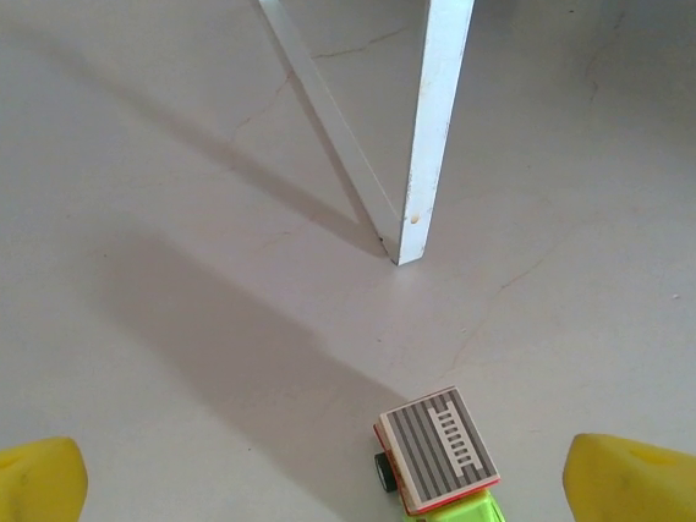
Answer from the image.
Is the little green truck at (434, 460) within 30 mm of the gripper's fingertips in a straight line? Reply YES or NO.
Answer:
NO
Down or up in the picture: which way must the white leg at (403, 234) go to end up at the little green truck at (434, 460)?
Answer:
down
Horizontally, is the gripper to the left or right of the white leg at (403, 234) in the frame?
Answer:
left
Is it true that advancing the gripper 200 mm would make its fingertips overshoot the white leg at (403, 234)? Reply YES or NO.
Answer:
YES
